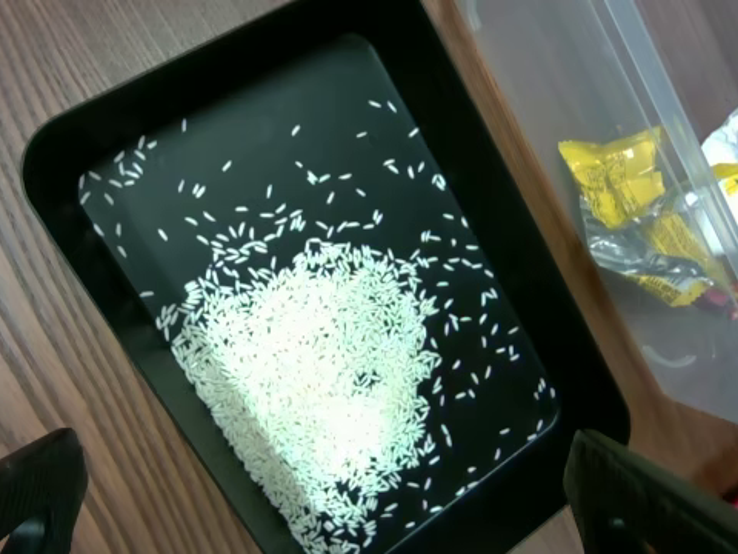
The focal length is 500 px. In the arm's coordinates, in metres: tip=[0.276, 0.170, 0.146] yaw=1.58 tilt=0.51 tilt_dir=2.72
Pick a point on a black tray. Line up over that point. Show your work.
Black tray: at (337, 54)
Where the gripper would land: (254, 348)
Offset right in the picture: about 0.039 m
Offset up in the picture: about 0.149 m
Picture right, in the arm's axes = (cos(yaw), sin(yaw)) = (cos(1.58), sin(1.58)) = (-0.009, 1.000)
Picture up, in the arm's axes = (-sin(yaw), cos(yaw)) = (-1.000, -0.009)
Move = offset right * picture right + offset up * picture up = 0.039 * (-0.009, 1.000) + 0.149 * (-1.000, -0.009) = (-0.149, 0.038) m
Target = tip + move = (0.276, 0.170) + (-0.149, 0.038) = (0.127, 0.208) m
Length of the move = sqrt((-0.149)^2 + 0.038^2) = 0.154 m
Lined up to begin with (within 0.02 m)? 0.154 >= 0.02, so no
